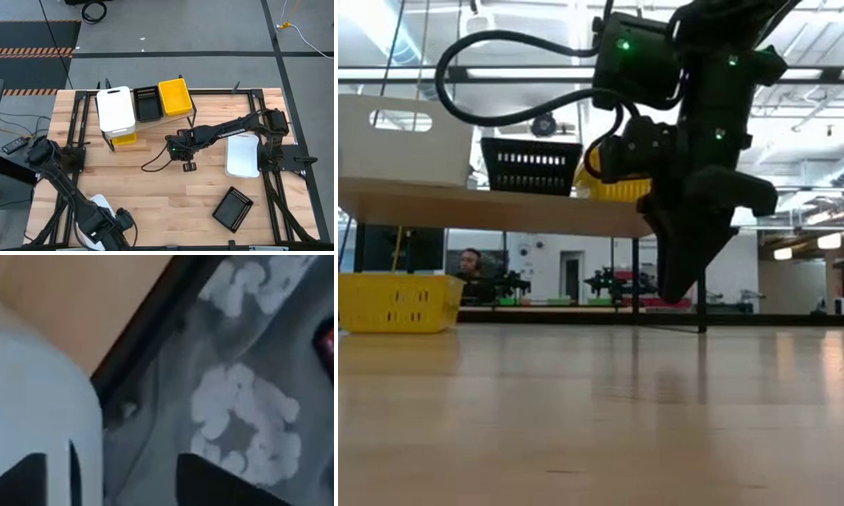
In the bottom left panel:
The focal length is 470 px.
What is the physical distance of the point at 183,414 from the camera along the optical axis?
25.1 centimetres

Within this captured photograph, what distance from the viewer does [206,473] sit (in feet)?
0.31

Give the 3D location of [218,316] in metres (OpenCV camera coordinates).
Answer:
(0.023, -0.031, 0.235)

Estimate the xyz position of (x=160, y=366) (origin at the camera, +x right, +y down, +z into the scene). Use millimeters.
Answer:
(-4, -7, 233)

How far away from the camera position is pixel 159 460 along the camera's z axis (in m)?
0.26

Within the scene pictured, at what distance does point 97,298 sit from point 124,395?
0.05 meters

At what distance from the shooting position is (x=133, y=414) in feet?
0.78

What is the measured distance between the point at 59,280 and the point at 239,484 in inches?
5.34

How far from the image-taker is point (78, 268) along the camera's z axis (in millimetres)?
196

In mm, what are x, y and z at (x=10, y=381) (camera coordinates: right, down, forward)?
(-65, 0, 187)

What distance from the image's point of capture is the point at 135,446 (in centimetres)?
24.6

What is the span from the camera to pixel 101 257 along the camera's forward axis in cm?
19.9

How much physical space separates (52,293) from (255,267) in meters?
0.10

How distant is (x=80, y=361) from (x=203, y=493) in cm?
13.7

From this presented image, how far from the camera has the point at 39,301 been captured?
0.637ft

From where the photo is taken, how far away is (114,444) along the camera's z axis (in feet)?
0.79
